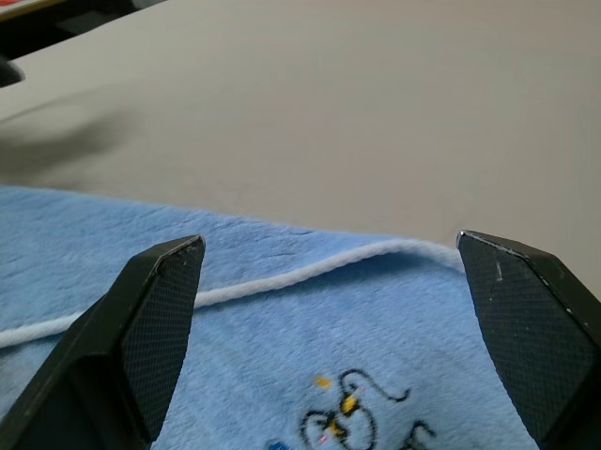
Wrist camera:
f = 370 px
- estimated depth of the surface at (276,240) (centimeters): 20.9
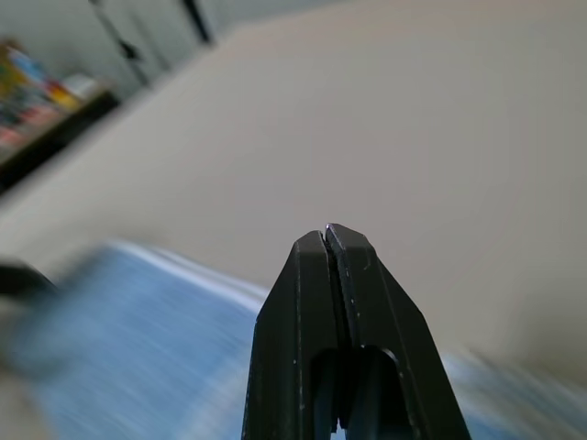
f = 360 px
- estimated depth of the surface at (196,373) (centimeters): 18.6
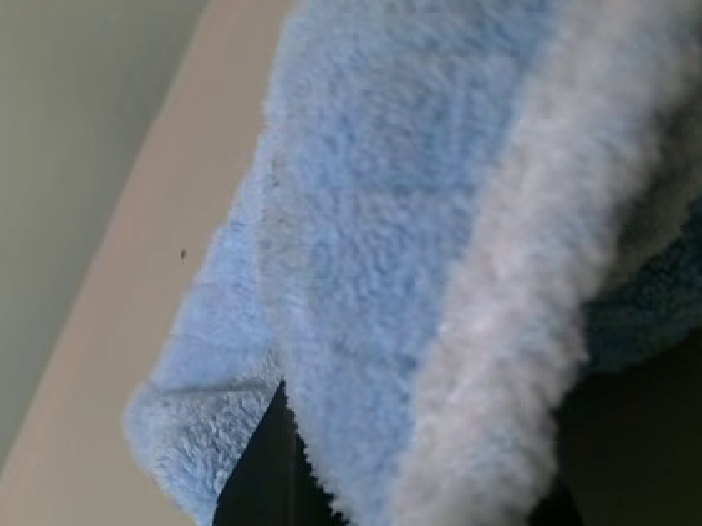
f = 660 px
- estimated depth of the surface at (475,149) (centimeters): 6.0
